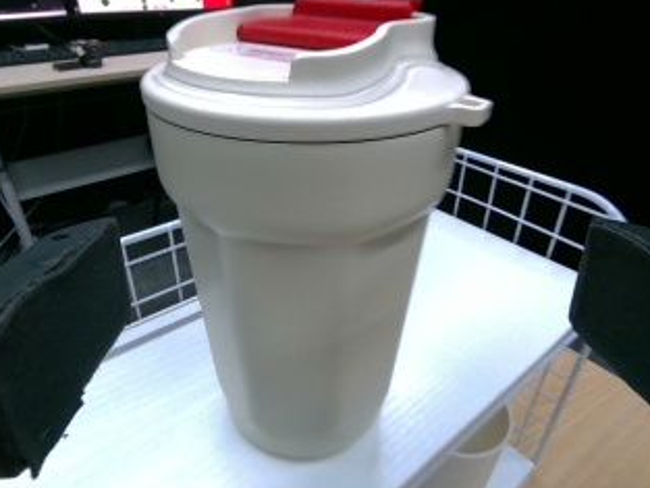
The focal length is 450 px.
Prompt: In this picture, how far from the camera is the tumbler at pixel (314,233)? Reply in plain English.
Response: Roughly 105mm from the viewpoint.

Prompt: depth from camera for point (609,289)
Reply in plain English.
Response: It's 82mm away.

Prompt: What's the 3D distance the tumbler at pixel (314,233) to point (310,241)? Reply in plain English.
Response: 3mm

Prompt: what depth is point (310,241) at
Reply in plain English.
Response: It's 108mm away.

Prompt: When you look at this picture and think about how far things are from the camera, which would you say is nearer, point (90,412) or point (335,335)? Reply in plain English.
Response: Point (335,335) is closer.

